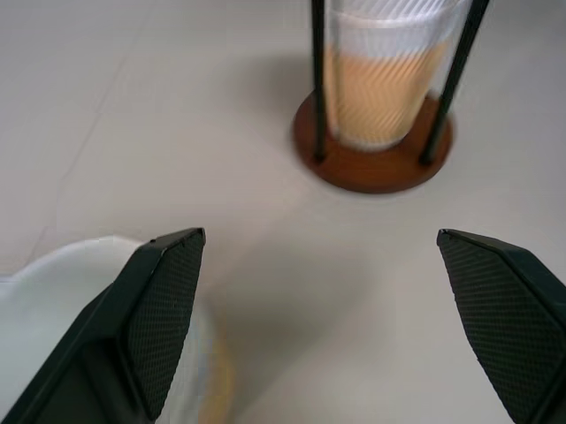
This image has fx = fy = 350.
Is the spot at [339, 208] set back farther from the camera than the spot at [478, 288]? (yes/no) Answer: yes
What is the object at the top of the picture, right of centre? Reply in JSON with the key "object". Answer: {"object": "a holder with a round brown base and dark upright rods, with a clear ribbed cup-like container in it"}
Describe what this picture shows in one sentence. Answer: A gripper's two dark, ridged fingers reach over a pale surface, with a blurry white rounded object at the lower left and a holder with a round brown base, dark rods and a clear ribbed container at the top.
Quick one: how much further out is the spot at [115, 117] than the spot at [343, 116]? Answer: 8.3 centimetres
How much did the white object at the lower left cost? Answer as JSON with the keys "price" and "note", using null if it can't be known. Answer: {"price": null, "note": "The photo doesn't show what it cost, so I can't tell."}
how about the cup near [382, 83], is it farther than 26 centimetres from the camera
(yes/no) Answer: no
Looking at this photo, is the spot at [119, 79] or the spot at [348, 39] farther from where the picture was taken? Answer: the spot at [119, 79]
